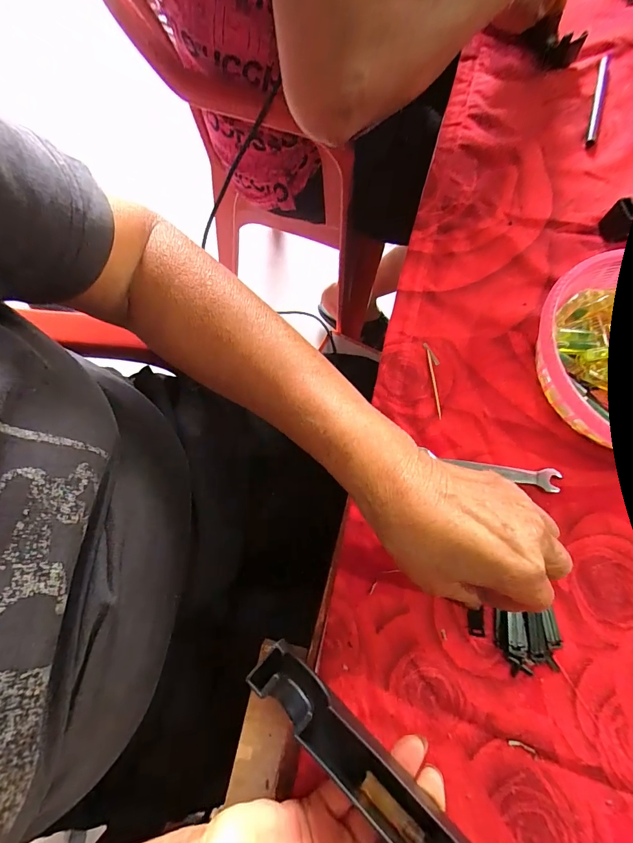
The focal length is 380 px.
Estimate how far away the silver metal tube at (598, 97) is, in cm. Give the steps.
Endpoints: (606, 56), (589, 148)
Real size ≈ 10.5 cm
Apparent size = √((606 − 589)² + (148 − 56)²) = 94 px
Distance from the camera = focal length × real size ÷ apparent size = 380 × 10.5 ÷ 94 = 42.4 cm
